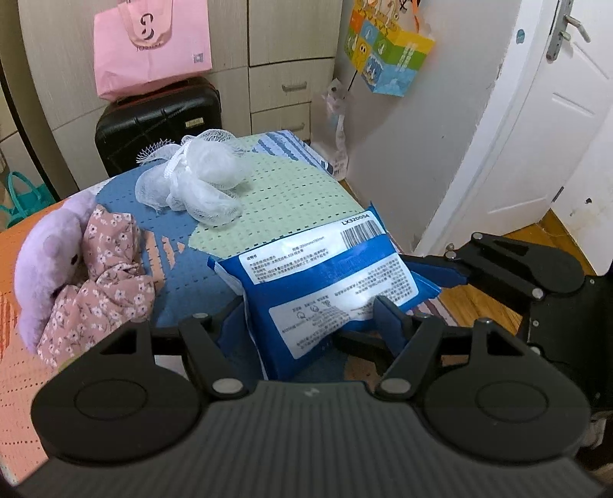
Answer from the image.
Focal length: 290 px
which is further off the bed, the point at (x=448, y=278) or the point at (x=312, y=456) The point at (x=312, y=456).
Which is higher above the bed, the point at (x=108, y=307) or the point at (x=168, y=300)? The point at (x=108, y=307).
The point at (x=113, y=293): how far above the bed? 1.3 inches.
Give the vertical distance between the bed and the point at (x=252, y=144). 0.0 inches.
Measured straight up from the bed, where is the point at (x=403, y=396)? 3.6 inches.
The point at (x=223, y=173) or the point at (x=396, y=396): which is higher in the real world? The point at (x=396, y=396).
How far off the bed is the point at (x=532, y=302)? 2.1 inches.
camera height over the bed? 6.1 inches.
